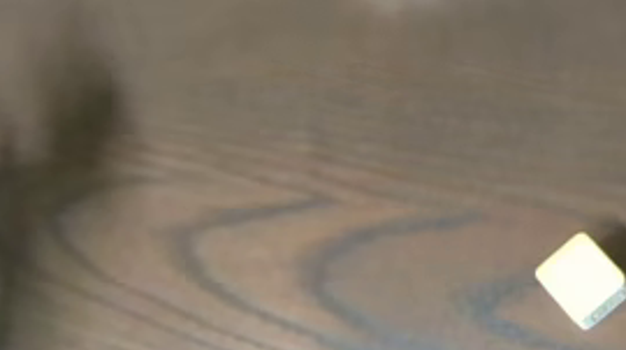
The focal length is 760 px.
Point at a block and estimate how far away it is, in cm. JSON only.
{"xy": [585, 283], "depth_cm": 33.5}
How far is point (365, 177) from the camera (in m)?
0.43
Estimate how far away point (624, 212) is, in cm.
36.9
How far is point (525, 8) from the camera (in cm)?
42.6
